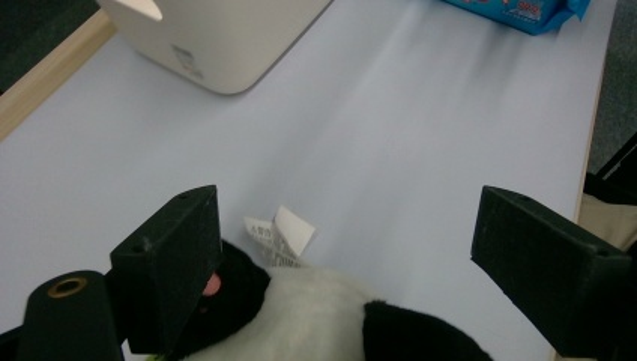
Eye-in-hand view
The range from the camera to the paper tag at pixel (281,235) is 27 centimeters.
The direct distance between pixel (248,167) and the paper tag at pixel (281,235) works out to 7 centimeters.
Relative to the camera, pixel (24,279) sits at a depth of 26 centimeters.
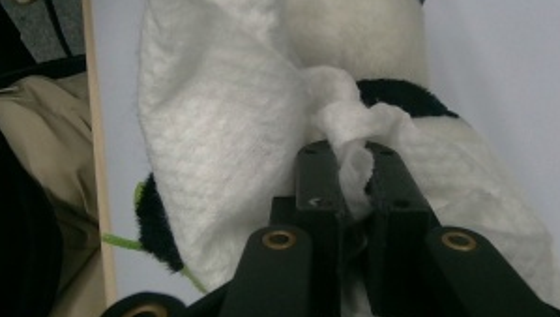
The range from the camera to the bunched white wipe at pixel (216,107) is 10 centimeters.
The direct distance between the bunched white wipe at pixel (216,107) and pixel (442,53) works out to 21 centimeters.
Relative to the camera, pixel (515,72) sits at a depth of 25 centimeters.
